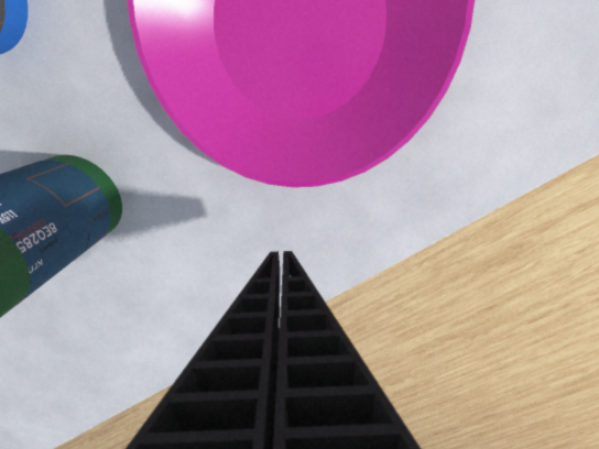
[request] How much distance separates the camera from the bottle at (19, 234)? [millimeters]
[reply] 150 millimeters
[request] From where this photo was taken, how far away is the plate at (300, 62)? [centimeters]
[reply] 18.4 centimeters
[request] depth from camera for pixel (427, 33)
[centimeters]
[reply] 16.7 centimeters
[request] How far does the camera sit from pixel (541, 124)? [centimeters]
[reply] 19.6 centimeters
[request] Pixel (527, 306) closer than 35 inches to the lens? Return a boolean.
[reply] false
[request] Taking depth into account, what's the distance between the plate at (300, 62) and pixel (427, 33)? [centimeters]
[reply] 6.5 centimeters
